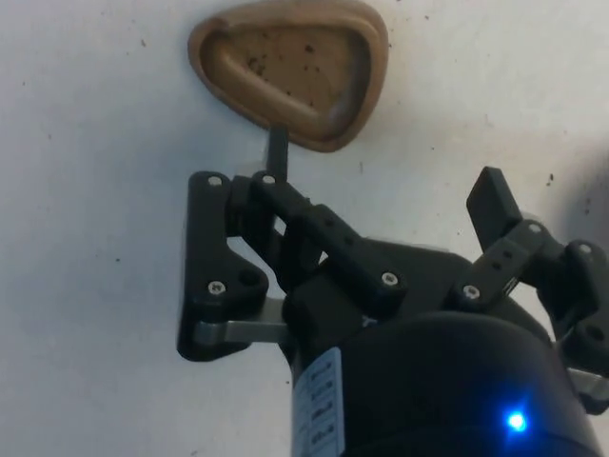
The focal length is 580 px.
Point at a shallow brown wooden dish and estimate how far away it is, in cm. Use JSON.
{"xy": [290, 71], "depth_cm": 29.8}
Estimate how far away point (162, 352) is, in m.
0.44
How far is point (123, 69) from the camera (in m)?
0.31
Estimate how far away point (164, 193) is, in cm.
35.5
